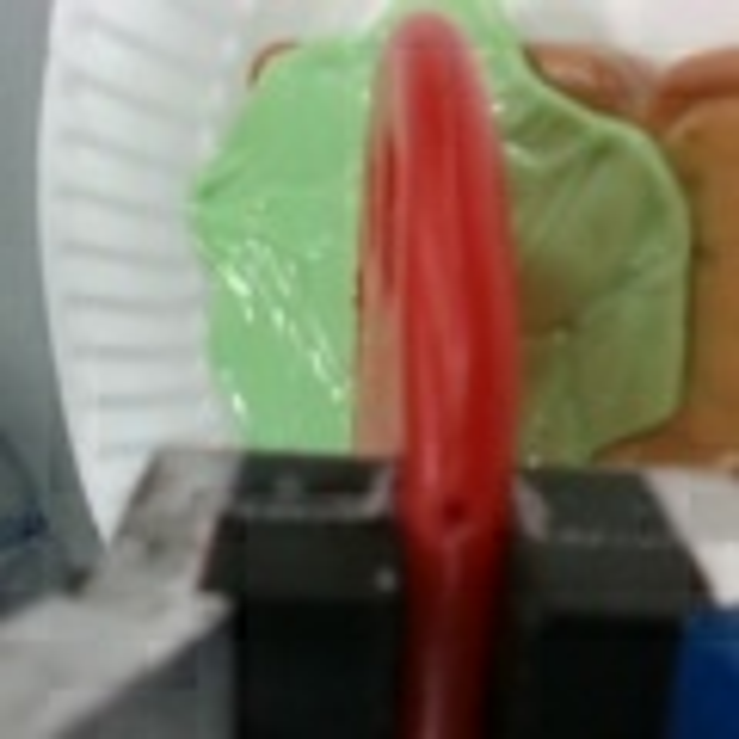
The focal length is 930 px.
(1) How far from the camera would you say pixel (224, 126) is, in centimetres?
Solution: 14.5 cm
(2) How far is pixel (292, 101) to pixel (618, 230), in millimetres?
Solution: 47 mm
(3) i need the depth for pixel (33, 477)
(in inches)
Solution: 8.5 in
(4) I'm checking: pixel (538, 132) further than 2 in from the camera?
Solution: yes
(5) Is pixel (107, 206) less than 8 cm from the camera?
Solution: no
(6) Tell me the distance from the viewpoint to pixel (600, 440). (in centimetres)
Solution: 10.8 cm
